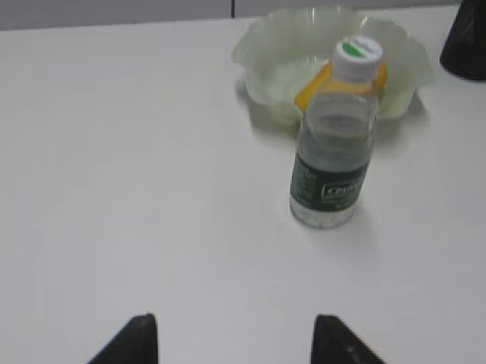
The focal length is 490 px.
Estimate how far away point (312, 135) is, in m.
0.37
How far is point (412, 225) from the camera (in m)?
0.44
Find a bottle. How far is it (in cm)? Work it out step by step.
Position in the image: (334, 153)
Opposite edges: (301, 126), (372, 136)
Size in the image = √((372 - 301)² + (136 - 126)²) = 72 px
Actual size ≈ 5.4 cm
Depth = focal length · actual size / size in the image = 490 · 5.4 / 72 = 36.8 cm
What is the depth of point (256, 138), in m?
0.52
